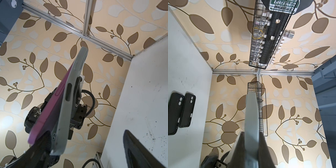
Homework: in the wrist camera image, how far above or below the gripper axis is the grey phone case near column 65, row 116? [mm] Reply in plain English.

Just 19 millimeters up.

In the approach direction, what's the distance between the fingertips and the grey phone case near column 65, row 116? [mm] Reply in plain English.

Around 5 millimeters to go.

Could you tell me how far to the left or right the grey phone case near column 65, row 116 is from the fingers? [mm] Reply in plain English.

Looks like 19 millimeters to the left.

